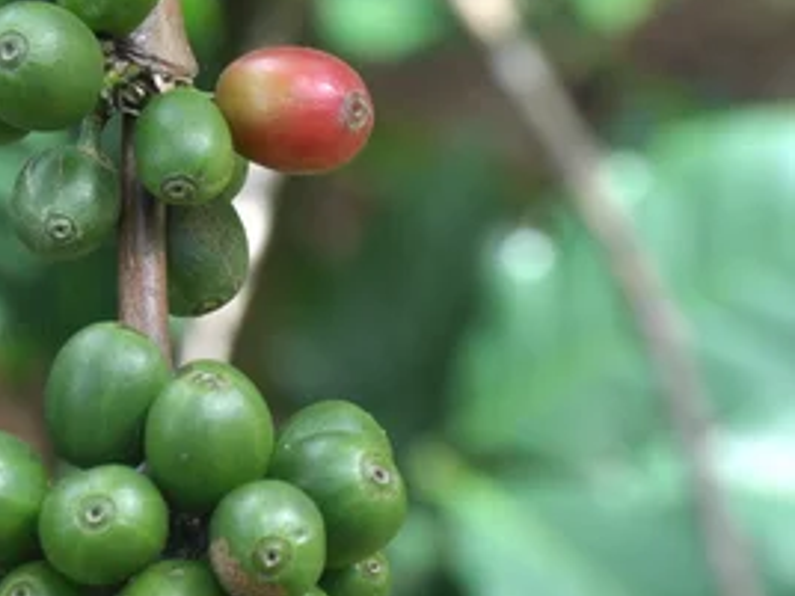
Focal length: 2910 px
Prompt: Set the gripper width for the green coffee berry at pixel (209,434): how wide is it?
Response: It measures about 1.2 centimeters.

Prompt: The green coffee berry at pixel (209,434) is how far from the camera?
Response: Looks like 27.7 centimeters.

Prompt: Could you estimate how far the cluster of coffee berries at pixel (158,538) is from the camera?
Response: 28.0 centimeters.

